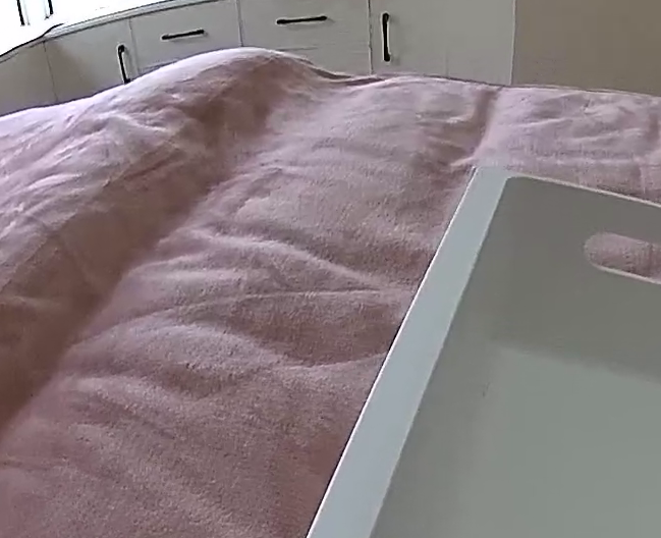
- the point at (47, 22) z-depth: 205.7 cm.
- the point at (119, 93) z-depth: 65.9 cm.
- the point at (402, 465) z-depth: 14.9 cm.
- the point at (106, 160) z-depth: 48.6 cm.
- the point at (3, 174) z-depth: 64.2 cm.
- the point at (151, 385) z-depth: 29.8 cm.
